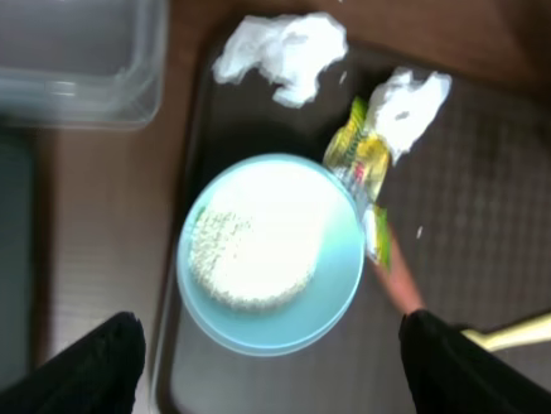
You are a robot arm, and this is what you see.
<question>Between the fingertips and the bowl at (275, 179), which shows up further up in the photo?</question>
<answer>the bowl at (275, 179)</answer>
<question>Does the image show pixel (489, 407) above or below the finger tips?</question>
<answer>below</answer>
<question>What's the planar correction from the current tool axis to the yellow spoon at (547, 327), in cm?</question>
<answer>right: 25.8 centimetres, down: 20.8 centimetres</answer>
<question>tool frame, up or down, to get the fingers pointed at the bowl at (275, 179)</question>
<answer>down</answer>
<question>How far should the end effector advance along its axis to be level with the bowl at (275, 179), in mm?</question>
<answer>approx. 181 millimetres</answer>
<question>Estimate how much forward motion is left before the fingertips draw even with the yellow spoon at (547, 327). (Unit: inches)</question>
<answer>approx. 8.3 inches</answer>
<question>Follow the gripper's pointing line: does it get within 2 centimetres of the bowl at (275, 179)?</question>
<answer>nope</answer>
